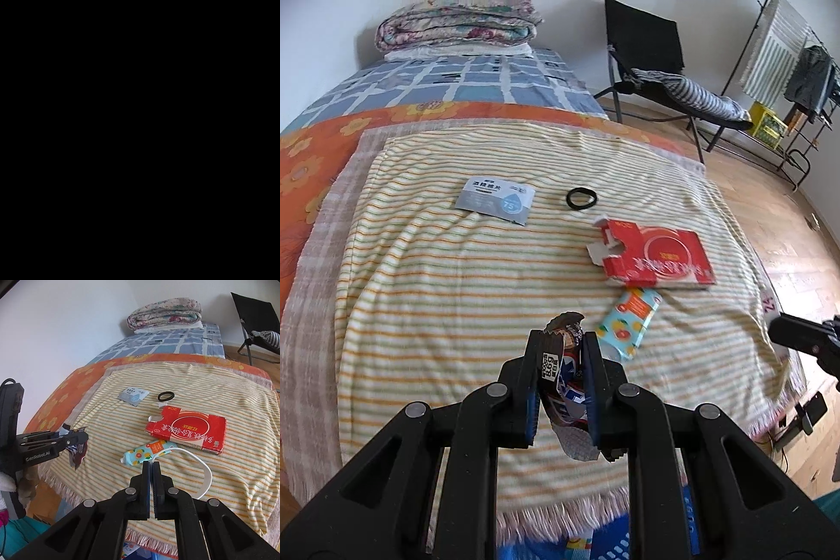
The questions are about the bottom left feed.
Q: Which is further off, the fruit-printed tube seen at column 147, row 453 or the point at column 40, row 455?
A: the fruit-printed tube seen at column 147, row 453
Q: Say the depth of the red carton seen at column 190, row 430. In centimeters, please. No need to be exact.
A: 23 centimeters
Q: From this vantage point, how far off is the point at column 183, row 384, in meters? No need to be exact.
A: 0.35 meters
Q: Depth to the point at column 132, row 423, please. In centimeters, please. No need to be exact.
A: 31 centimeters
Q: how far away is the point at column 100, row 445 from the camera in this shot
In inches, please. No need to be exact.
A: 12 inches
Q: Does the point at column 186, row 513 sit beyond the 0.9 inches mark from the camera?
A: yes
